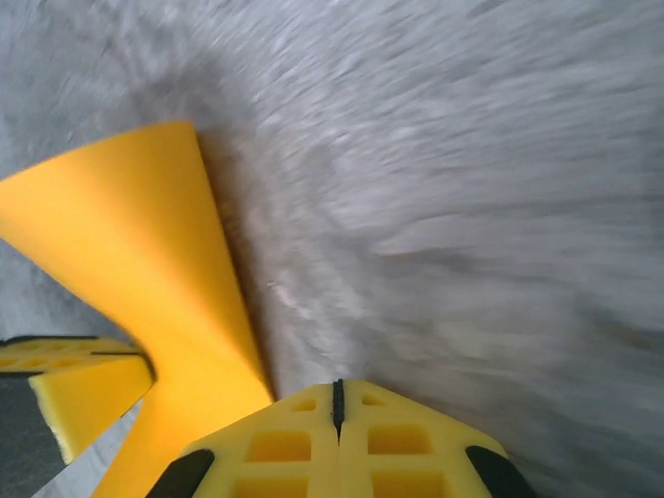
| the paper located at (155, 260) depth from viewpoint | 10.3 centimetres |
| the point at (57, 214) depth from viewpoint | 9.4 centimetres |
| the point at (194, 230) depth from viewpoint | 10.6 centimetres |
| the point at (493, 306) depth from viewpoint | 7.1 centimetres |
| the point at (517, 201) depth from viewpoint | 6.6 centimetres |
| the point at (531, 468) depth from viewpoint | 7.0 centimetres |
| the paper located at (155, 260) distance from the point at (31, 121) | 22.5 centimetres |
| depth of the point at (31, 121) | 25.3 centimetres |
